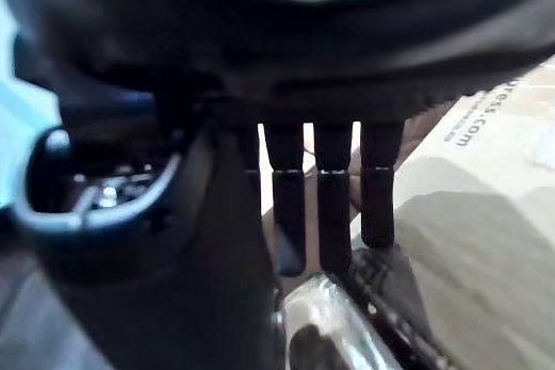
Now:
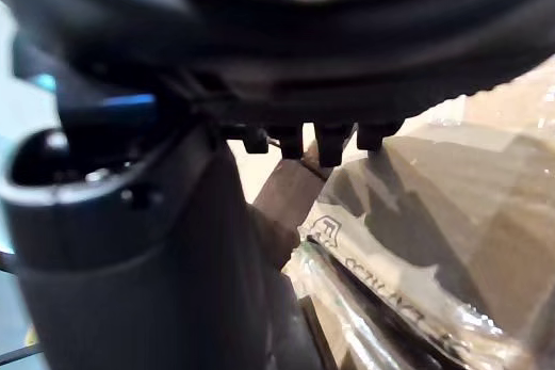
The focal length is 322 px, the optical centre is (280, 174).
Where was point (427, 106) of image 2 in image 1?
on the gripper
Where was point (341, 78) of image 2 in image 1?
on the gripper
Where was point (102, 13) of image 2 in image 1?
on the gripper
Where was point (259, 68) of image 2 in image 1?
on the gripper
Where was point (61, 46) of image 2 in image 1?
on the gripper
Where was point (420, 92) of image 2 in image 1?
on the gripper
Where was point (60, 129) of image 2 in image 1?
on the gripper
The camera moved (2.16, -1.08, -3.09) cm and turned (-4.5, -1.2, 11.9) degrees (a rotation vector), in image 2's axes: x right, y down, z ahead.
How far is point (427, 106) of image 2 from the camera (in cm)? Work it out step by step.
Same point in image 1: it moves with the camera, so can't triangulate
Depth: about 6.2 cm
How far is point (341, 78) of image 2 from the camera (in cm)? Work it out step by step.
Same point in image 1: it moves with the camera, so can't triangulate
Depth: about 5.2 cm
